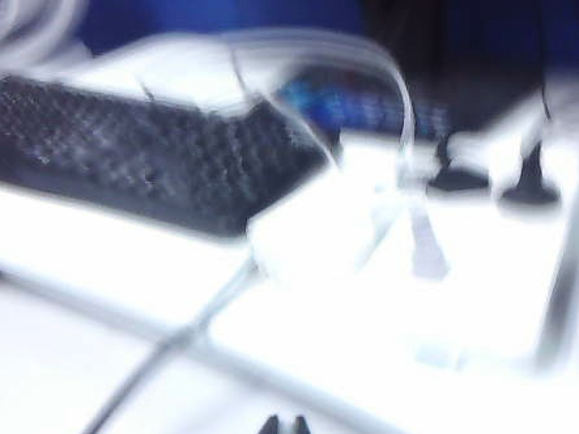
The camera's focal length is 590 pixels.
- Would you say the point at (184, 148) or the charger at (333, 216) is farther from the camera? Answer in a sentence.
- Between the point at (184, 148) and the charger at (333, 216), the greater distance from the camera belongs to the point at (184, 148).
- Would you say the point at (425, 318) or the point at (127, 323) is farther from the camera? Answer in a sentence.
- Between the point at (425, 318) and the point at (127, 323), the greater distance from the camera belongs to the point at (127, 323).
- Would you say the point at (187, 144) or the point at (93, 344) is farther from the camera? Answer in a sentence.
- Between the point at (187, 144) and the point at (93, 344), the greater distance from the camera belongs to the point at (187, 144).
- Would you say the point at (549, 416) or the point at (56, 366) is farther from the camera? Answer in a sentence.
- Between the point at (549, 416) and the point at (56, 366), the greater distance from the camera belongs to the point at (56, 366).
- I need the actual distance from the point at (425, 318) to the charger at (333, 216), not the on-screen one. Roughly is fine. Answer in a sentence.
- The charger at (333, 216) lies at a distance from the point at (425, 318) of about 9 cm.
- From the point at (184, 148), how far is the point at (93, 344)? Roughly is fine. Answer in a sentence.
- The point at (184, 148) and the point at (93, 344) sit about 17 cm from each other.
